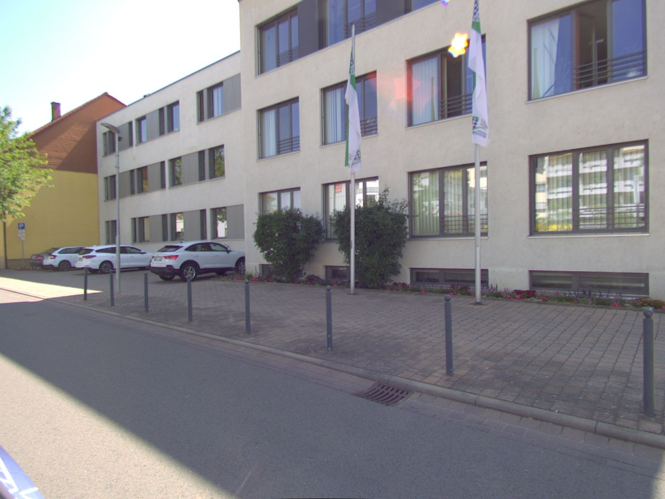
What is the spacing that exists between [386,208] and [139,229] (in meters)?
22.2

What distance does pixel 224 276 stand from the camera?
61.3 feet

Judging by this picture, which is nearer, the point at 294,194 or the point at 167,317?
the point at 167,317

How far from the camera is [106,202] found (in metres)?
31.4

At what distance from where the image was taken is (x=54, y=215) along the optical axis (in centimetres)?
2978

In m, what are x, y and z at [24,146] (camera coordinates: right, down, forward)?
(-17.77, -5.80, 23.57)

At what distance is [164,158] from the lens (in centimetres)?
2576

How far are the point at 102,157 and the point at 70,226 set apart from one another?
5594 mm

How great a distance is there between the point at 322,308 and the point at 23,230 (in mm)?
27660

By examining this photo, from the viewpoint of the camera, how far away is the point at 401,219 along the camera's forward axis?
11312 millimetres

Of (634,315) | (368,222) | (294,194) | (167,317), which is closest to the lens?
(634,315)

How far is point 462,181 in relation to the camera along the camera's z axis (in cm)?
1188

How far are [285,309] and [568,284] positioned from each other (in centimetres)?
727

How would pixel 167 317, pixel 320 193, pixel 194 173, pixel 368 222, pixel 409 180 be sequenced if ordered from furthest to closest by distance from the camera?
1. pixel 194 173
2. pixel 320 193
3. pixel 409 180
4. pixel 368 222
5. pixel 167 317

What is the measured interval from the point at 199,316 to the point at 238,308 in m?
1.26

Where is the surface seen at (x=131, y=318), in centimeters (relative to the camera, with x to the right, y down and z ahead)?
(-432, 144, 883)

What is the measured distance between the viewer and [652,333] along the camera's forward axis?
6.32 meters

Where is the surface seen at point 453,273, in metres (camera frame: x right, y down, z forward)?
(3.64, 0.72, 12.57)

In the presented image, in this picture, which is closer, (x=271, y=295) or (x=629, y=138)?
(x=629, y=138)

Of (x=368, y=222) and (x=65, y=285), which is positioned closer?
(x=368, y=222)

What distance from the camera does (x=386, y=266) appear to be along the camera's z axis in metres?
11.7

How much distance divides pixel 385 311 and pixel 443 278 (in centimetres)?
392

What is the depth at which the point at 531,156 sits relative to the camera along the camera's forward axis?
33.9 feet
